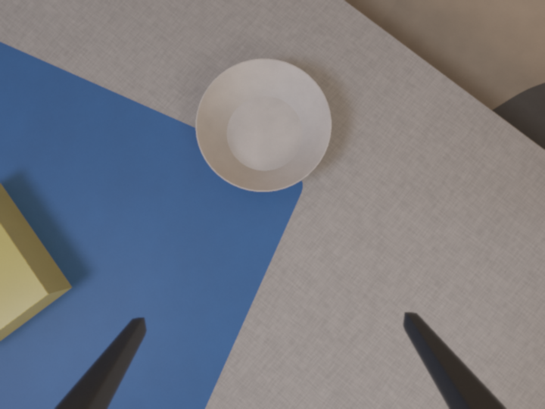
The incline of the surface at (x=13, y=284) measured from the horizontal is 0 deg.
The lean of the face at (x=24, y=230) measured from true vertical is 0 deg.
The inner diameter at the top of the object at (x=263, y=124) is 123 millimetres.
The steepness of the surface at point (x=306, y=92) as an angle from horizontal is 50 deg.
